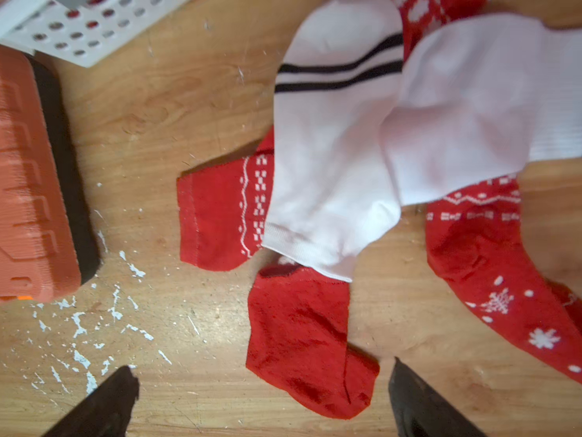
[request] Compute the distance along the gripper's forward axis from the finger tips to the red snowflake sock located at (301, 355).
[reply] 3.7 inches
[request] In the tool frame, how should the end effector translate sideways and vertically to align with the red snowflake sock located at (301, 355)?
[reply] right 1.2 inches and down 4.0 inches
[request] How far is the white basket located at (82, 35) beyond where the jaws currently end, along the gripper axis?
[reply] 6.3 inches
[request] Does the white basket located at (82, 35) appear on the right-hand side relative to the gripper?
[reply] no
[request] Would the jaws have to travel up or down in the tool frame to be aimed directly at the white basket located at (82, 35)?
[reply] up
